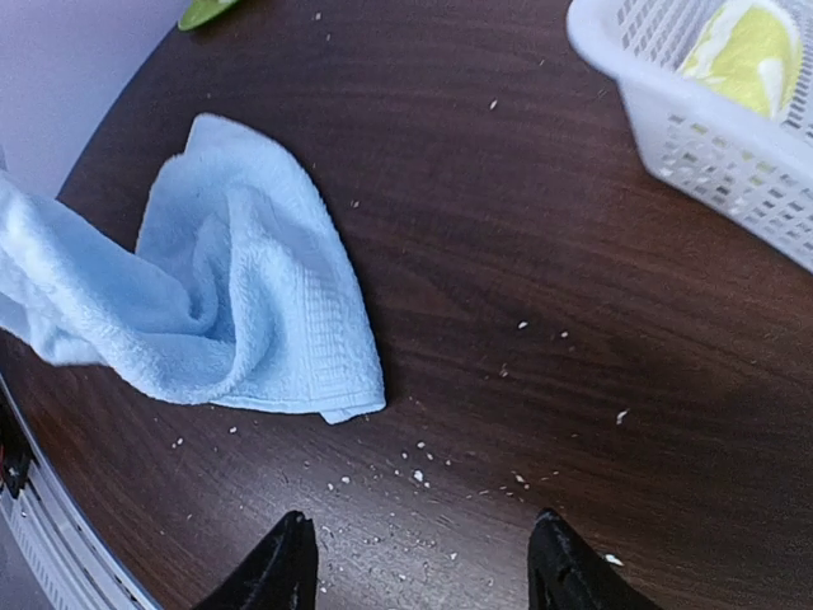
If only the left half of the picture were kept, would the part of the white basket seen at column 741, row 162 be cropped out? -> yes
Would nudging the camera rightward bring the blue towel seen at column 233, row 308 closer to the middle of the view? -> no
